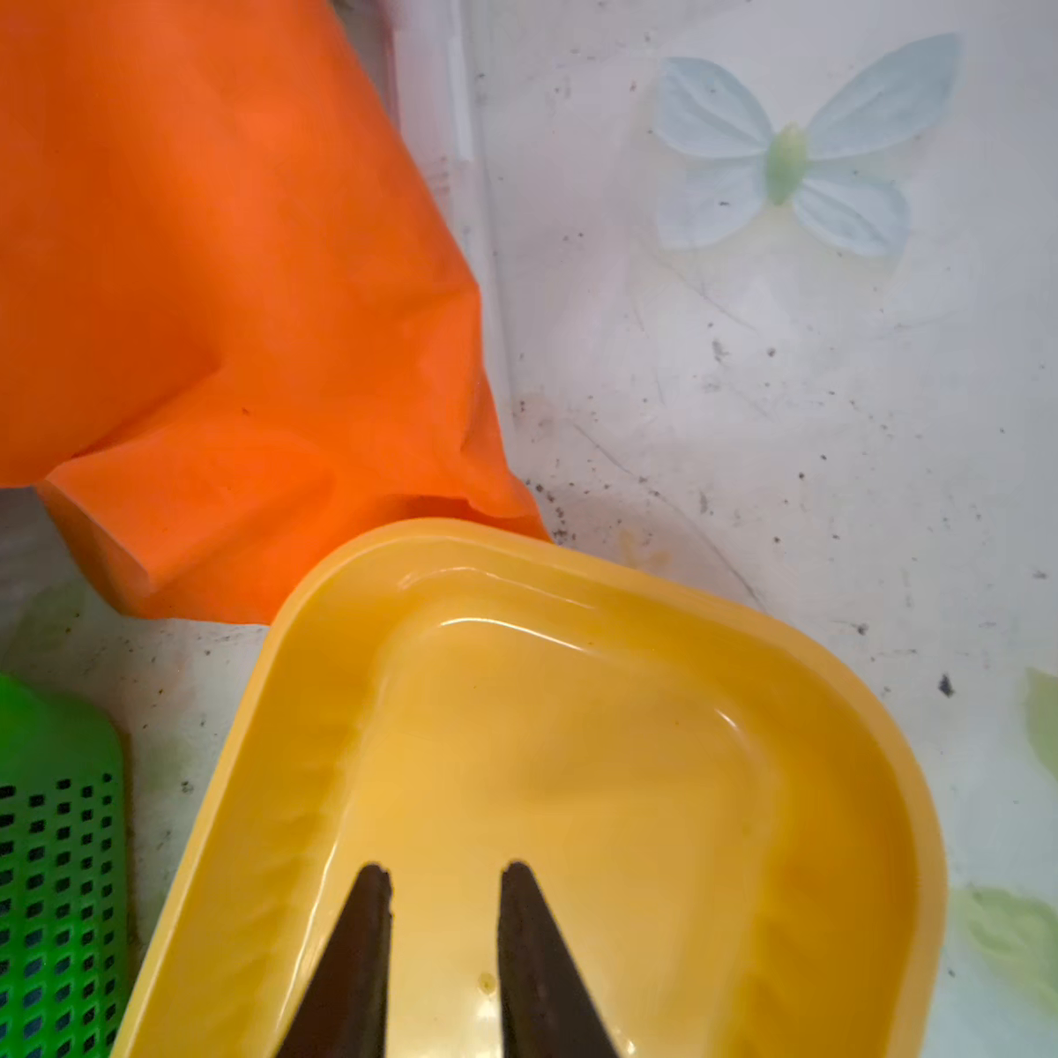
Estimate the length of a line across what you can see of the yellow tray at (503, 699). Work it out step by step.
Actual size ≈ 16.7 cm
Opposite edges: (210, 789), (925, 789)
Size in the image = 925 - 210 = 715 px
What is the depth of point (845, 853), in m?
0.14
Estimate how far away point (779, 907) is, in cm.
16.3
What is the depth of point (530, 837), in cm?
19.5
